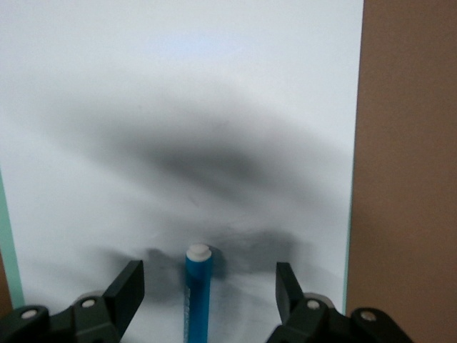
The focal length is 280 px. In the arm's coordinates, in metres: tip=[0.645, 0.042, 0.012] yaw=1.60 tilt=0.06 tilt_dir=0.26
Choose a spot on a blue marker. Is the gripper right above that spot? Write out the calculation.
Blue marker: pixel (198, 297)
Spot straight below the gripper: (212, 268)
Error right in the image: about -0.010 m
Error up in the image: about -0.019 m
Image right, in the arm's axes = (cos(yaw), sin(yaw)) = (cos(1.60), sin(1.60)) = (-0.029, 1.000)
Image up, in the arm's axes = (-sin(yaw), cos(yaw)) = (-1.000, -0.029)
Move = error right * image right + error up * image up = -0.010 * (-0.029, 1.000) + (-0.019) * (-1.000, -0.029) = (0.019, -0.009) m
New position = tip + move = (0.645, 0.042) + (0.019, -0.009) = (0.664, 0.033) m
Distance to move = sqrt(0.019^2 + (-0.009)^2) = 0.021 m
Lined up (within 0.02 m)? 0.021 >= 0.02, so no
